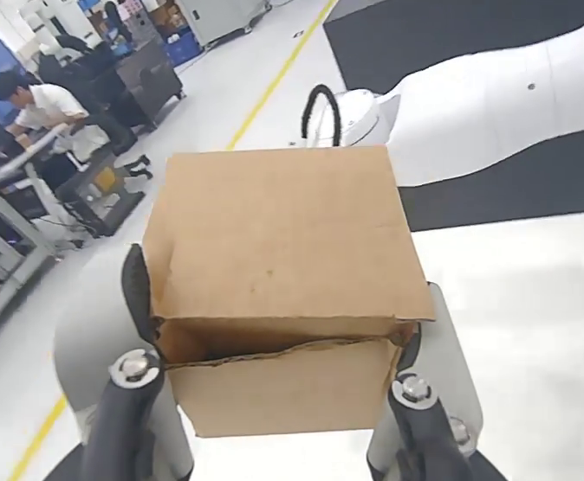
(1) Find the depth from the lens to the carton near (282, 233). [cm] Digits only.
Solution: 12.5
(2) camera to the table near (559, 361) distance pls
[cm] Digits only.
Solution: 47.6
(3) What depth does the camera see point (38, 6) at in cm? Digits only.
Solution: 394.3
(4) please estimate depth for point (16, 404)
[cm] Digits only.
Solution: 202.4
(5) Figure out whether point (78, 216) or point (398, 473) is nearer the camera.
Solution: point (398, 473)
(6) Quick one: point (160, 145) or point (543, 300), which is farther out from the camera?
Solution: point (160, 145)
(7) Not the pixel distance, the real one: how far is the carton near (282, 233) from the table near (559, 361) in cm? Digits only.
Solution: 49.5
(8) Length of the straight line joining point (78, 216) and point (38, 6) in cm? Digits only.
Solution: 240.7
